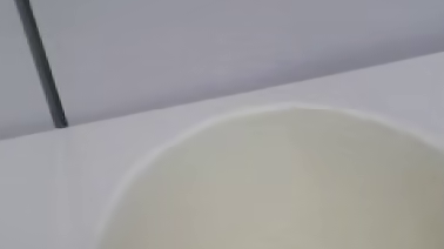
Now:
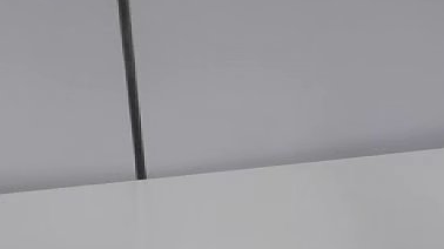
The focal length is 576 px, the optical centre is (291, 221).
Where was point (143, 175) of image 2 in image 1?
[65, 120]
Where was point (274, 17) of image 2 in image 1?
out of view
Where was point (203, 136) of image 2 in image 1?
[137, 59]
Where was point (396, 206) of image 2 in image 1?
[400, 123]
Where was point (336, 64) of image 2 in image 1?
out of view
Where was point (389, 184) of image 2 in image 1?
[387, 99]
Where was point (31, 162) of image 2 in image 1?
out of view
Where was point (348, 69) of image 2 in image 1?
out of view
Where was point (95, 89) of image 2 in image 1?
out of view
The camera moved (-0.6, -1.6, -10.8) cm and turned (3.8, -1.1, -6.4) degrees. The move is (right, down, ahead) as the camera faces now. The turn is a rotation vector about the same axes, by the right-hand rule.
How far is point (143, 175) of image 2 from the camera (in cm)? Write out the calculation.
In image 1: (65, 120)
Lens distortion: small
Without the rotation = (65, 120) rotated by (-3.8, 1.1, 6.4) degrees = (90, 136)
Parallax in x = 90 - 143 = -53 px
Pixels from centre = 90 - 291 = -201 px
Depth = (focal length · move right - pixels from centre · move ahead) / parallax = (576 · (-0.6) - (-201) · (-10.8)) / (-53) = (-345.6 - 2170.8) / (-53) = -2516.4 / (-53) = 47.5 cm
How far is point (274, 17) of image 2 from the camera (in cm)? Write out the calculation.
In image 1: out of view, so can't triangulate
Depth by eye ≈ 42.5 cm
